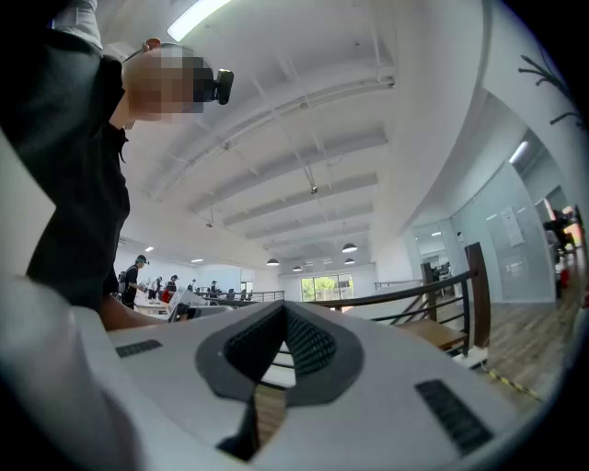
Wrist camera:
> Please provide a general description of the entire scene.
The photo shows a bright, spacious indoor area with white walls, seen through a wide-angle lens above a pale gripper with dark ridged jaws. A person in dark clothing stands close by on the left, and several other people are visible in the background. On the right are a railing, a wood-look floor and glass-like panels.
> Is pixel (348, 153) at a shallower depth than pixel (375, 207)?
yep
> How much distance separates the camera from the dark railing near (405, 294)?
102 centimetres
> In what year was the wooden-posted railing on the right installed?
The photo does not show when the railing was installed, so this cannot be determined.
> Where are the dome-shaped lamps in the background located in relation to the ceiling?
Hanging below the ceiling
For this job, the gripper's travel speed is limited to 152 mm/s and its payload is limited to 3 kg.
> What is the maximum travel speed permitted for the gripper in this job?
The maximum permitted travel speed is 152 mm/s.
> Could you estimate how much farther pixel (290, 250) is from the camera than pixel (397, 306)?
475 centimetres
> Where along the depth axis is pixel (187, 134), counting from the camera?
174 centimetres
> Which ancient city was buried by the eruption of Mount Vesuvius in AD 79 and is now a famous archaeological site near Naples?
Pompeii
